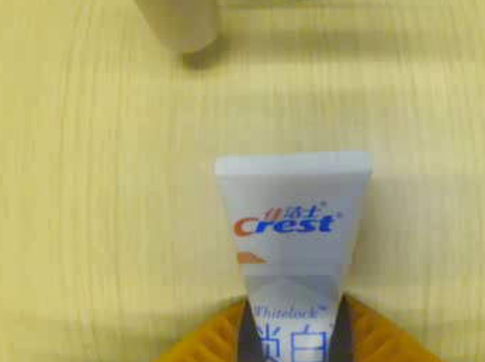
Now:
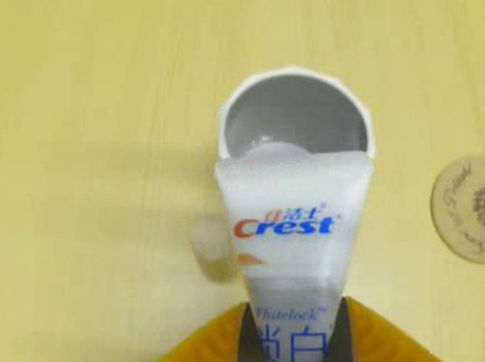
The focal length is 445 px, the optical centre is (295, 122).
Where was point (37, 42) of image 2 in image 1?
out of view
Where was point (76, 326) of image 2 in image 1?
out of view
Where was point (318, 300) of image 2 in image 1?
moved
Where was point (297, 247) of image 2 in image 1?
moved
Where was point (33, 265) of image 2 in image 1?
out of view
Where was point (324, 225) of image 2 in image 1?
moved
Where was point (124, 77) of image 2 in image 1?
out of view
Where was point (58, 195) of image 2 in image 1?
out of view
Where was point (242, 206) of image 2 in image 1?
moved
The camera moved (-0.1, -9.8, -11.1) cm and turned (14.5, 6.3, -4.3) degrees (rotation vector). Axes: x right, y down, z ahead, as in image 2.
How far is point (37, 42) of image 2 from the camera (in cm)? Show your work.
Match in image 1: out of view, so can't triangulate
Depth ~ 33.1 cm
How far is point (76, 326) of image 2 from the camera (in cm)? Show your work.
Match in image 1: out of view, so can't triangulate
Depth ~ 22.9 cm
